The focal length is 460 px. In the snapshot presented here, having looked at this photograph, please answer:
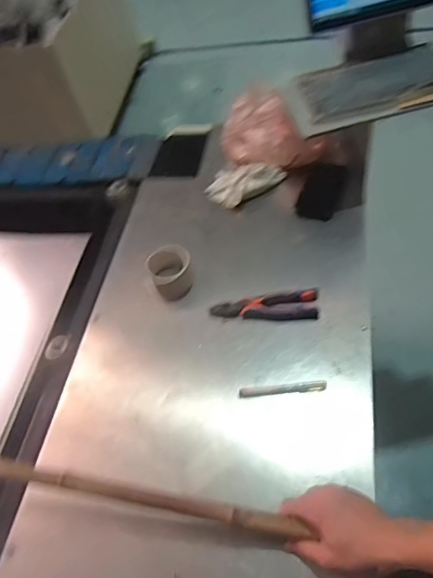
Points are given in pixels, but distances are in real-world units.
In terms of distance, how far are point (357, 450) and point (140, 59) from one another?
256.2 cm

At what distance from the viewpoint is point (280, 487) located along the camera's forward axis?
646mm

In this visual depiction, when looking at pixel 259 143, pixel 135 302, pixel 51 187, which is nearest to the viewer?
pixel 135 302

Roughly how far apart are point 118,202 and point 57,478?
0.613 metres

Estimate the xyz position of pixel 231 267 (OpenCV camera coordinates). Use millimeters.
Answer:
(30, -41, 871)

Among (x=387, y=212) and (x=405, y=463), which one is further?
(x=387, y=212)

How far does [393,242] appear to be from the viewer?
2.314m

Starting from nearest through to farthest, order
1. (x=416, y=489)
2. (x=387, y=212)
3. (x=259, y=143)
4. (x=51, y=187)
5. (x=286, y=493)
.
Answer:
(x=286, y=493), (x=259, y=143), (x=51, y=187), (x=416, y=489), (x=387, y=212)

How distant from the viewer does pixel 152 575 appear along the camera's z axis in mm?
587

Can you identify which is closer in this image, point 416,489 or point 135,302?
point 135,302

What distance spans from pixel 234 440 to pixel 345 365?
214mm

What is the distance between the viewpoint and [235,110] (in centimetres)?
104.5

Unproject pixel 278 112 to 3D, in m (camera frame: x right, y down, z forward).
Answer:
(0.132, -0.370, 0.971)

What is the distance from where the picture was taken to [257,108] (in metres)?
1.015

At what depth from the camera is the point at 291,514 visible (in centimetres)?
56.8

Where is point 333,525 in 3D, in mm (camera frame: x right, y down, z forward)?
(139, 281, 524)

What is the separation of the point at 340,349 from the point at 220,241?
1.066 ft

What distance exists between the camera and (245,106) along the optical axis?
1.032 metres

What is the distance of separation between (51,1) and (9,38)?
25.3cm

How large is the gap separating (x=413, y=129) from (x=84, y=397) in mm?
2049

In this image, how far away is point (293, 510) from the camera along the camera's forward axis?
22.25 inches

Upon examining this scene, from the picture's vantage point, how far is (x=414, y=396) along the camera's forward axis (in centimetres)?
145.5

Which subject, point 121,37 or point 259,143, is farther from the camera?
point 121,37
